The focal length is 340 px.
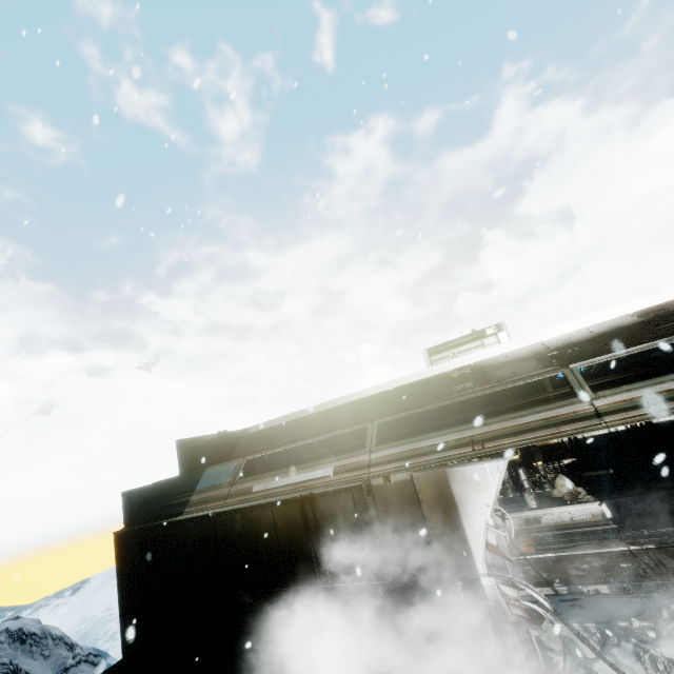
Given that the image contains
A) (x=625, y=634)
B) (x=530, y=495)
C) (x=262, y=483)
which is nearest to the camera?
(x=625, y=634)

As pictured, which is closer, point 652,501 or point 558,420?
point 558,420

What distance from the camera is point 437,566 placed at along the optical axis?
4.86 metres

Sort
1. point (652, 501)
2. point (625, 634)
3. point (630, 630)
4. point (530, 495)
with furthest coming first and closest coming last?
point (530, 495) → point (652, 501) → point (630, 630) → point (625, 634)

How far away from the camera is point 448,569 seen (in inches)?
187

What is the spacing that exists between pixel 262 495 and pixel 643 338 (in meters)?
7.71

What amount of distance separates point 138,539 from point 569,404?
959 centimetres

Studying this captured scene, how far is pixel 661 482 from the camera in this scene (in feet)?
30.7

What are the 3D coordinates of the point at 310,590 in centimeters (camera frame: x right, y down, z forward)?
(-47, 442, 588)

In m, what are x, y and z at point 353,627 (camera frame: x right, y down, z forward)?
(0.26, 4.69, 5.45)

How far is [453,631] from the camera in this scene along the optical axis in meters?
4.95

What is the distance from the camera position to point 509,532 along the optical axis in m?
9.78

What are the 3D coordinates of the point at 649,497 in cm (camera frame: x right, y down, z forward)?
(816, 420, 880)

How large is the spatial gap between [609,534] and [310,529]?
765cm

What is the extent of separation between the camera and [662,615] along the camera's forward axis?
15.1 ft

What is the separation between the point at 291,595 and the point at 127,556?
15.8ft

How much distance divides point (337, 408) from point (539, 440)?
5.25 meters

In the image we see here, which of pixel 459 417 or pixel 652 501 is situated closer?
pixel 652 501

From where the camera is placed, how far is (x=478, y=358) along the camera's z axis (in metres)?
7.98

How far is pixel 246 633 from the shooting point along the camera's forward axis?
20.9 feet

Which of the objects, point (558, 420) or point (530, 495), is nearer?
point (558, 420)

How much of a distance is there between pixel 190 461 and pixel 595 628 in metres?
10.5

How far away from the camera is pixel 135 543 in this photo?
8.12 metres
